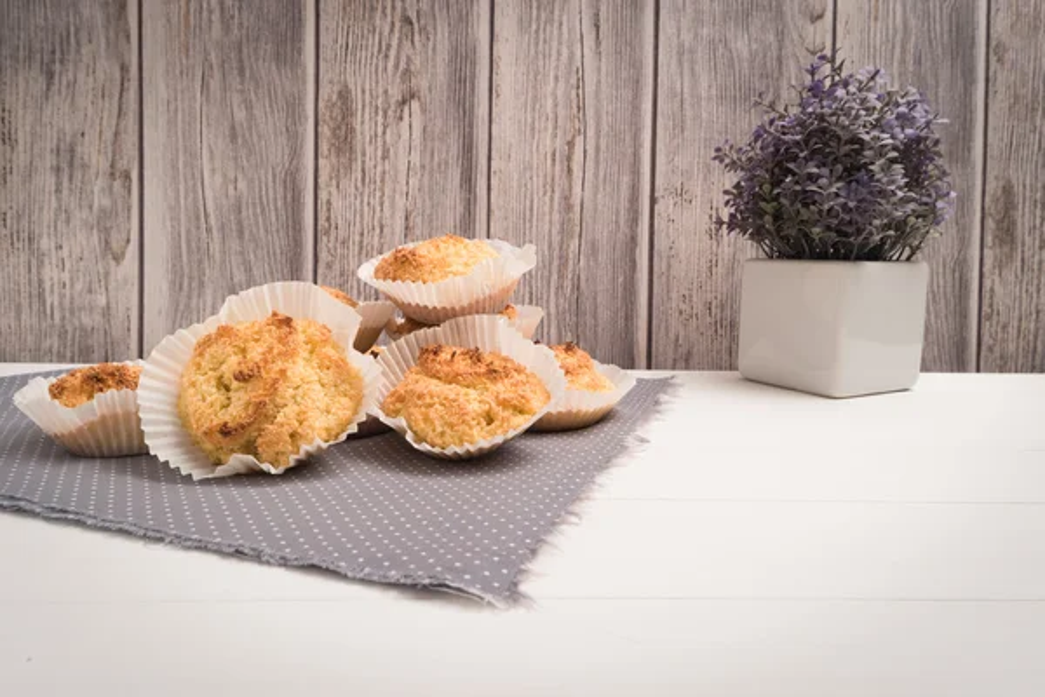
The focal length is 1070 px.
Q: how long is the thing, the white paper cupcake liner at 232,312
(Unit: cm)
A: 8.1 centimetres
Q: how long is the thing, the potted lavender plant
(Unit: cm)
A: 14.7 centimetres
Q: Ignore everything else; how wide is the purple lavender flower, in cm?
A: 10.5 centimetres
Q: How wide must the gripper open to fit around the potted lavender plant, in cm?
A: 9.8 centimetres
